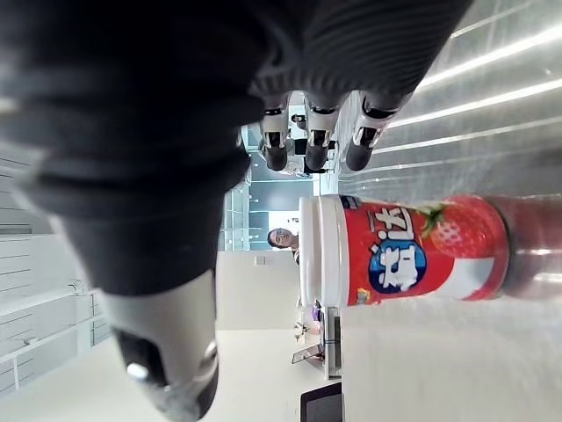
- camera to point (399, 169) distance pls
Roughly is fine. Don't use digits.
- two hundred seventy-two millimetres
- So which is further, point (521, 279) or point (435, 309)?
- point (435, 309)
- Would point (524, 405) be more than 280 millimetres from the camera in this shot? Write 1 for yes and 0 for no.
- 0
- What is the true 3D distance from point (521, 279) to point (403, 260)? Roughly is fine. Don't use digits.
- sixty-one millimetres
- How far off is point (474, 262) from whoever took this picture? Roughly is fine. Don't use digits.
- one hundred fourteen millimetres
- depth of point (403, 260)
Roughly is fine. Don't use digits.
- one hundred eleven millimetres
- What's the camera depth reading for point (193, 50)? Roughly is fine. Don't use digits.
- forty-four millimetres
